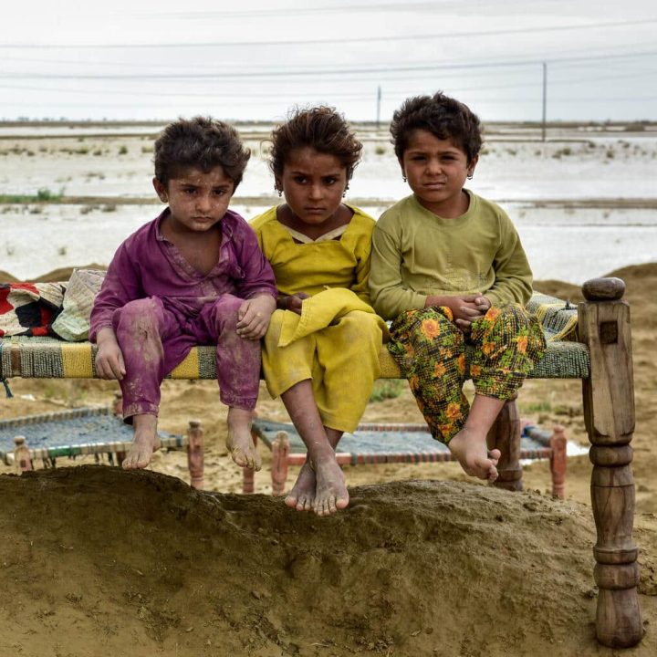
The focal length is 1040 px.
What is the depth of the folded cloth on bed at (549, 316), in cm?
413.7
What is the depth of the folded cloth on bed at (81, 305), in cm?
410.5
